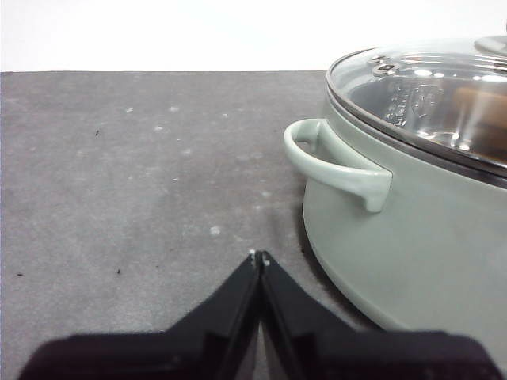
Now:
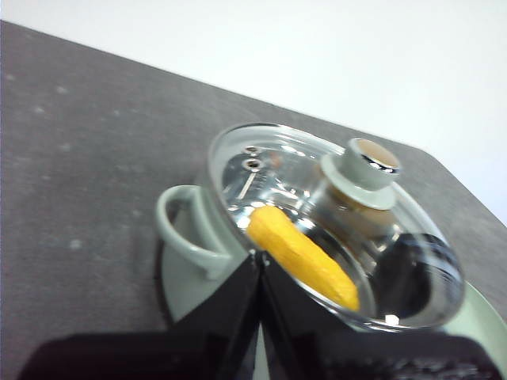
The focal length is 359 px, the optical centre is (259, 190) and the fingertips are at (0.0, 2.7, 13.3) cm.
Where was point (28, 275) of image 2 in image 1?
[178, 264]
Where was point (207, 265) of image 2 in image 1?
[361, 189]
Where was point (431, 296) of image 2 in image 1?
out of view
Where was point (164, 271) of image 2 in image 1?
[310, 235]
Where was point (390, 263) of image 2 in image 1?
out of view
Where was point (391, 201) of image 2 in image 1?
out of view
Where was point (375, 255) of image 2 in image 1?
out of view
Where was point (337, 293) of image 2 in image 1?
out of view
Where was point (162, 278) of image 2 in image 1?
[311, 244]
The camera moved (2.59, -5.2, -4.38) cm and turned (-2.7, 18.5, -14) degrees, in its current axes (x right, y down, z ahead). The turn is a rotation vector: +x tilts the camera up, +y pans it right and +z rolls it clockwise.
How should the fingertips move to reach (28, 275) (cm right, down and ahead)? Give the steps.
Match in image 1: (178, 264)
Lens distortion: small
Corrected for the turn = (178, 264) rotated by (2.7, -18.5, 14) degrees = (27, 216)
Shift in y = 216 − 275 = -59 px
Pixels from centre = 216 − 190 = 26 px
Depth = (focal length × move down − pixels from centre × move ahead) / shift = (359 × (-5.2) − 26 × (-4.38)) / (-59) = (-1866.8 − (-113.88)) / (-59) = -1752.92 / (-59) = 29.7 cm
Right of the camera ≈ -18.9 cm
Down from the camera ≈ 7.0 cm
Offset = (right, down, depth) − fingertips = (-18.9, 7.0, 29.7) − (0.0, 2.7, 13.3) = (-18.9, 4.3, 16.4) cm
Between the fingers? no
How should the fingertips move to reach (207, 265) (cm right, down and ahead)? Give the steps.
Match in image 1: (361, 189)
Lens distortion: small
Corrected for the turn = (361, 189) rotated by (2.7, -18.5, 14) degrees = (243, 182)
Shift in y = 182 − 265 = -83 px
Pixels from centre = 182 − 190 = -8 px
Depth = (focal length × move down − pixels from centre × move ahead) / shift = (359 × (-5.2) − (-8) × (-4.38)) / (-83) = (-1866.8 − 35.04) / (-83) = -1901.84 / (-83) = 22.9 cm
Right of the camera = (x − centre x) × depth / focal length = (207 − 259) × 22.9 / 359 = -3.3 cm
Down from the camera = (y − centre y) × depth / focal length = (265 − 190) × 22.9 / 359 = 4.8 cm
Offset = (right, down, depth) − fingertips = (-3.3, 4.8, 22.9) − (0.0, 2.7, 13.3) = (-3.3, 2.1, 9.6) cm
Between the fingers? no
